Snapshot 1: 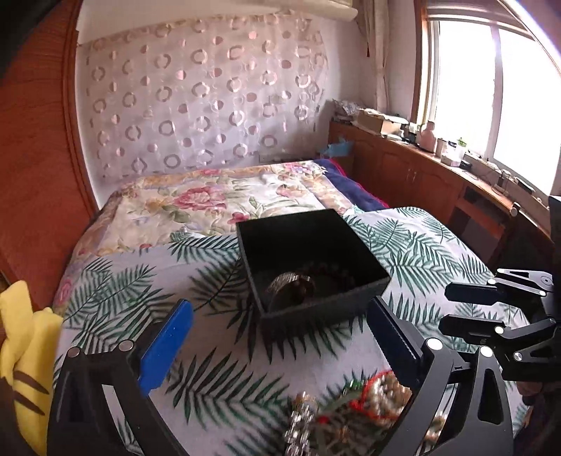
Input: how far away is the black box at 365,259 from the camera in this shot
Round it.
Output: Roughly 0.22 m.
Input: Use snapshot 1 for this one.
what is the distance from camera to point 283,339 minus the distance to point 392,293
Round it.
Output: Roughly -0.05 m.
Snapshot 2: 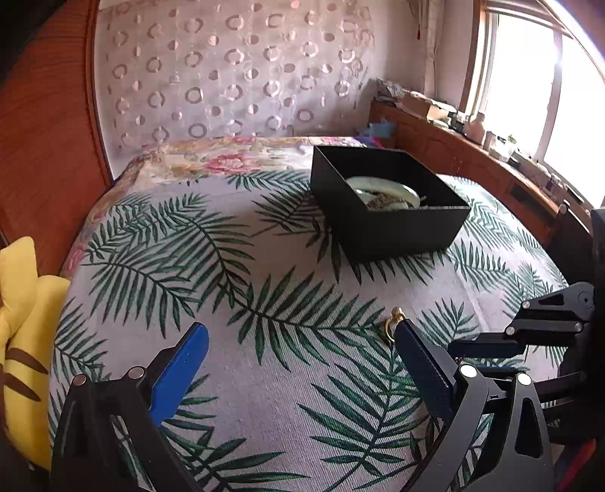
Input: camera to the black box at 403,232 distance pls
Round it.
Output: Roughly 0.18 m.
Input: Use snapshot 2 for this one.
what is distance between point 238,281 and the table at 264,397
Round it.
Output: Roughly 0.09 m.
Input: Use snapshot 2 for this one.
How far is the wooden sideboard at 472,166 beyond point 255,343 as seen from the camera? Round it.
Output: Roughly 0.93 m.
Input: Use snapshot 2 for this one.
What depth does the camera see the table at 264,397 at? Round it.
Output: Roughly 0.11 m.
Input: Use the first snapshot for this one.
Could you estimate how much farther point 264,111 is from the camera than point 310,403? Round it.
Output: Roughly 1.60 m.
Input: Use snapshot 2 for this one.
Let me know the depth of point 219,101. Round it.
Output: Roughly 1.49 m.
